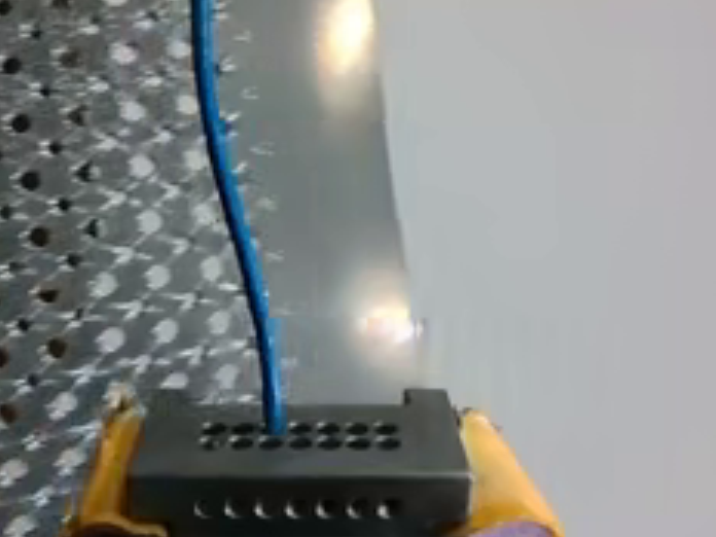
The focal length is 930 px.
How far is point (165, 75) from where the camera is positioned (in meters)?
0.330

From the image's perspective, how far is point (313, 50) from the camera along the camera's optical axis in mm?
345

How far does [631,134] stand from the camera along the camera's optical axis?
0.390m

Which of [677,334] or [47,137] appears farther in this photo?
[677,334]

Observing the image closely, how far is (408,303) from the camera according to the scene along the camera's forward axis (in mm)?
353

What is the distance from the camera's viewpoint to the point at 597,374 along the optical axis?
38.6 centimetres

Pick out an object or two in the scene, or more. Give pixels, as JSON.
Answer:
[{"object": "connector", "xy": [297, 467]}]

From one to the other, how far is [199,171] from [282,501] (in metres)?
0.244

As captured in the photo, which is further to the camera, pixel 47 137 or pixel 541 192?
pixel 541 192

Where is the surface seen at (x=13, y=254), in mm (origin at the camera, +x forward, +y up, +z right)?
(315, 5, -119)

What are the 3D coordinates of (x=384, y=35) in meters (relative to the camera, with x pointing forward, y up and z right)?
(0.361, 0.088, 0.010)

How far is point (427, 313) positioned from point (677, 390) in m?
0.114

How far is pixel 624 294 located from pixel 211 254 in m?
0.171

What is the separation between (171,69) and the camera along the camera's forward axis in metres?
0.331

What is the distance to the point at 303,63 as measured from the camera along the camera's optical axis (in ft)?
1.129

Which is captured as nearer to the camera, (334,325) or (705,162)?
(334,325)

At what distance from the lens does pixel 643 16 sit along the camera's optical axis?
1.283 feet

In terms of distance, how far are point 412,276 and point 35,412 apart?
5.88 inches
